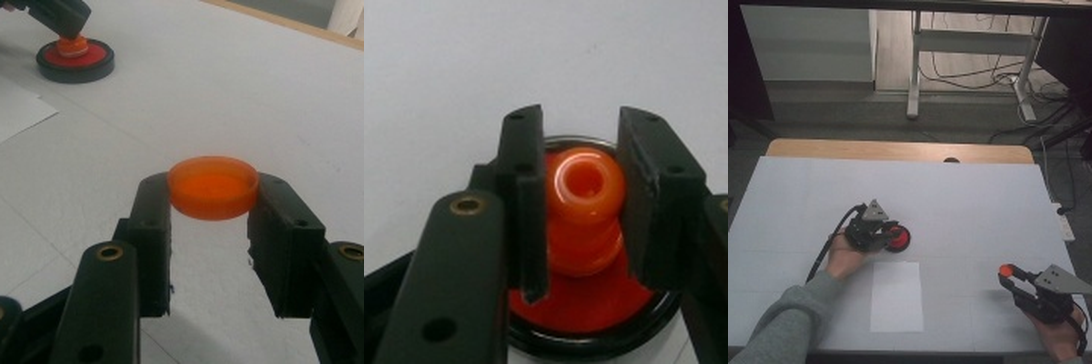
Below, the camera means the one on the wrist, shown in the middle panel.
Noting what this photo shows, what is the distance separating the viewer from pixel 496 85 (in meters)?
0.164

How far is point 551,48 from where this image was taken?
0.175 metres

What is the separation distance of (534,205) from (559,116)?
0.276 feet

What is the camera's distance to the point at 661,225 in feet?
0.262

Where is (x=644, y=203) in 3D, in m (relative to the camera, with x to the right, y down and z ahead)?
(0.019, 0.004, 0.083)

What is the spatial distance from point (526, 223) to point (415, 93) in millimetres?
103

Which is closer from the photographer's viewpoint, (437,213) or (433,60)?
(437,213)

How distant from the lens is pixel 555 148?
12.7 centimetres

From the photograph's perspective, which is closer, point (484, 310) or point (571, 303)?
point (484, 310)

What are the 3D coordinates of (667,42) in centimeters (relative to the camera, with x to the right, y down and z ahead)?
(5.1, -5.9, 17.8)

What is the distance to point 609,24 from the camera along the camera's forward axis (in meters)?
0.184

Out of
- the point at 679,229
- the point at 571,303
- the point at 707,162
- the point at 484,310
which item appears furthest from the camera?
the point at 707,162

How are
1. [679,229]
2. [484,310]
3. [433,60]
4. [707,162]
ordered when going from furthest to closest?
[433,60] → [707,162] → [679,229] → [484,310]

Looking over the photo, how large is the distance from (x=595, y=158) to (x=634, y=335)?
4.5 centimetres

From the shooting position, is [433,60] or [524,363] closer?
[524,363]

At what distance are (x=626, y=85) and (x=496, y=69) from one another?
2.01 inches

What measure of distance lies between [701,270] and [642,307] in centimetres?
3.7

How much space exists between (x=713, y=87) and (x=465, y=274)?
0.141 meters

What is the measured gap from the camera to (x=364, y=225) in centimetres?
13.3

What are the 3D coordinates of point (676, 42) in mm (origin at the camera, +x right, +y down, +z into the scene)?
(54, -59, 179)

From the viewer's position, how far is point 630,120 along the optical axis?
9.8 cm

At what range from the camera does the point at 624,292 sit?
0.104 metres

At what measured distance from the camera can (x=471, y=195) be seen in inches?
3.06
